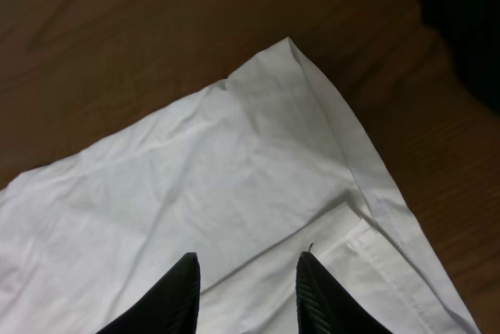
Which half of a mirrored copy of this photo contains the part of the black garment at pixel (493, 29), right or left? Format: JSON Answer: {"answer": "left"}
If the camera pans steadily, which direction, right or left, makes the black garment at pixel (493, 29) drop out of view soonest? Format: JSON Answer: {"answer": "left"}
